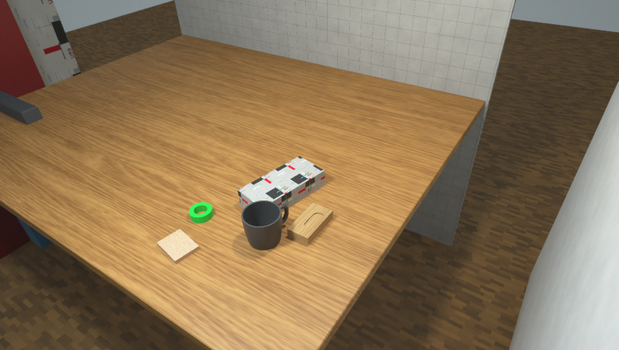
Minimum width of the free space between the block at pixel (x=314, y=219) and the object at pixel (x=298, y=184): 46 mm
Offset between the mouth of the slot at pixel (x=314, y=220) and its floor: 3 mm
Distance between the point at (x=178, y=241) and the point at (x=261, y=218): 187 mm
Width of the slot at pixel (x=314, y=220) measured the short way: 28 mm
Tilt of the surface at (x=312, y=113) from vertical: 90 deg
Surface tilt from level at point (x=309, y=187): 90 deg
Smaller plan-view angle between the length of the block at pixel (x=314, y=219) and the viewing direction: 35 deg
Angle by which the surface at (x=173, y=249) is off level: 0 deg
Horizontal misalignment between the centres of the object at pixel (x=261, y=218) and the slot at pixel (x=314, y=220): 115 mm
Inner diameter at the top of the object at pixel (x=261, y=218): 78 mm
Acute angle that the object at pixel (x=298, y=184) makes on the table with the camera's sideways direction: 43 deg
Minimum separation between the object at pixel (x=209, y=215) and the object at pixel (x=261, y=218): 110 mm
